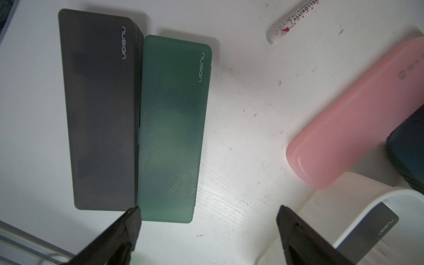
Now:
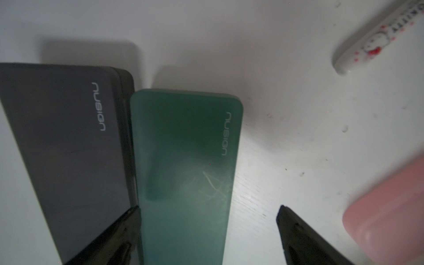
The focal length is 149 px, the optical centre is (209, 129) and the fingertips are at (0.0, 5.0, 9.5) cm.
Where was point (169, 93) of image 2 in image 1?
[167, 37]
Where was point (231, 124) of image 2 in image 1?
[204, 61]
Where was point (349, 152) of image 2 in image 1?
[283, 100]
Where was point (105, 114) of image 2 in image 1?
[127, 47]
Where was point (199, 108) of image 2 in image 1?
[185, 48]
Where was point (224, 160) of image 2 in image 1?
[200, 86]
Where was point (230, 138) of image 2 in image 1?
[204, 70]
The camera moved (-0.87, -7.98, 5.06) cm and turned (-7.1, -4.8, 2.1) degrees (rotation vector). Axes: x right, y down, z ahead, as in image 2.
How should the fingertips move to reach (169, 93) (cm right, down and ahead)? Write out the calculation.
Same point in image 1: (167, 37)
Lens distortion: small, but non-square pixels can throw off triangulation
Depth by eye ≈ 8.6 cm
Right of the camera = (x − centre x) × depth ÷ focal length = (169 − 209) × 8.6 ÷ 149 = -2.3 cm
Down from the camera = (y − centre y) × depth ÷ focal length = (93 − 129) × 8.6 ÷ 149 = -2.1 cm
From the fingertips = (right, down, depth) − fingertips = (-2.3, -2.1, 8.6) − (0.0, 5.0, 9.5) = (-2.3, -7.1, -0.9) cm
Between the fingers? no
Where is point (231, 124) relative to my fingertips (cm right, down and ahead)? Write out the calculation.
Same point in image 1: (204, 61)
Lens distortion: small, but non-square pixels can throw off triangulation
Depth by eye ≈ 9.1 cm
Right of the camera = (x − centre x) × depth ÷ focal length = (231 − 209) × 9.1 ÷ 149 = 1.3 cm
Down from the camera = (y − centre y) × depth ÷ focal length = (124 − 129) × 9.1 ÷ 149 = -0.3 cm
From the fingertips = (right, down, depth) − fingertips = (1.3, -0.3, 9.1) − (0.0, 5.0, 9.5) = (1.3, -5.3, -0.4) cm
Between the fingers? no
